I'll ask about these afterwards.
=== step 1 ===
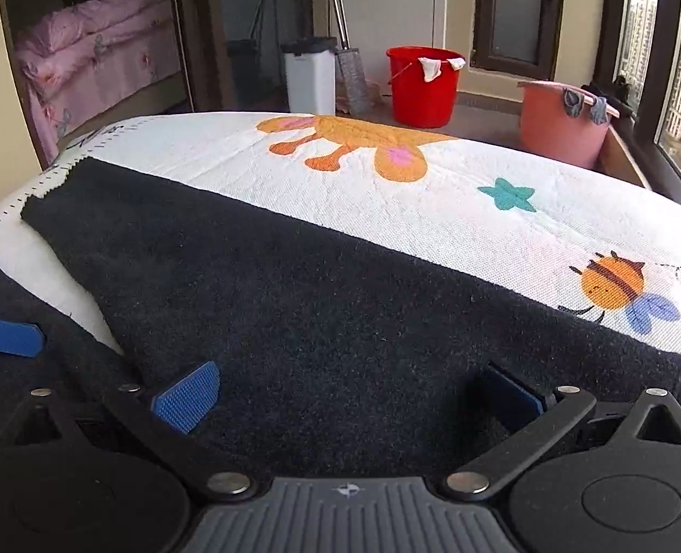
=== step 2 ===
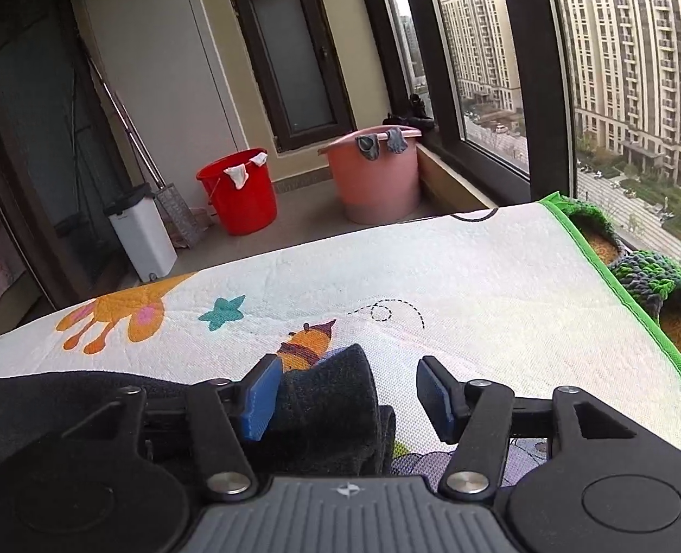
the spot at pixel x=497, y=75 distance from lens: 962 millimeters
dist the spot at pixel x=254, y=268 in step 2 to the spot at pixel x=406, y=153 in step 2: 1188 millimeters
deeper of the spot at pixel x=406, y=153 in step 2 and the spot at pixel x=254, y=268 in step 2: the spot at pixel x=406, y=153 in step 2
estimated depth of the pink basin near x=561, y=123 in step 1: 1174 millimeters
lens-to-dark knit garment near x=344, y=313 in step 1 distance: 170 millimeters
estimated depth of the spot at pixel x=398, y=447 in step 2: 173 millimeters
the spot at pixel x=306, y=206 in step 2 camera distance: 1901 millimeters
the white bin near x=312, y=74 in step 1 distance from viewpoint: 1498 millimeters
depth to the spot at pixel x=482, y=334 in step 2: 239 millimeters
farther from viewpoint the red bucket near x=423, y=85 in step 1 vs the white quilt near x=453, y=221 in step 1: the red bucket
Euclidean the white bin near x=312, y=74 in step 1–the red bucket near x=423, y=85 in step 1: 459 millimeters
